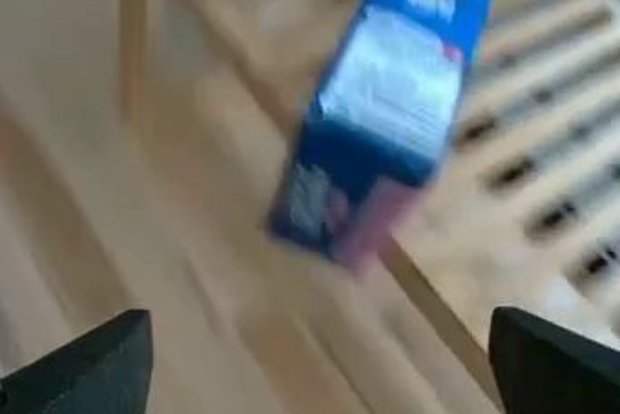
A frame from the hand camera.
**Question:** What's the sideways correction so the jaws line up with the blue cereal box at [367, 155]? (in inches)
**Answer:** Right 0.7 in.

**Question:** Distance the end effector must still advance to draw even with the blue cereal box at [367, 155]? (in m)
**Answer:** 0.074 m.

